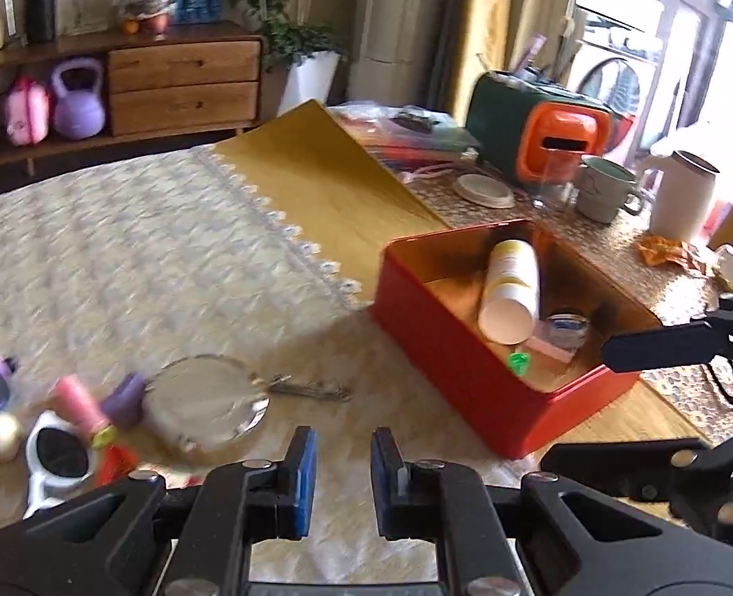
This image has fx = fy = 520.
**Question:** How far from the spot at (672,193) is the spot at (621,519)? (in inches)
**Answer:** 27.7 inches

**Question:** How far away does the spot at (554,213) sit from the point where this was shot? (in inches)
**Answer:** 26.6 inches

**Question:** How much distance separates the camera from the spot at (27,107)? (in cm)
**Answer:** 128.8 centimetres

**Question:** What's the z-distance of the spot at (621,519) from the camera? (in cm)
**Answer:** 7.7 centimetres

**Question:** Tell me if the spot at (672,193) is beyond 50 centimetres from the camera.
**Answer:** yes

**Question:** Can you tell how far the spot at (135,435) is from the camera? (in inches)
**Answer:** 11.6 inches

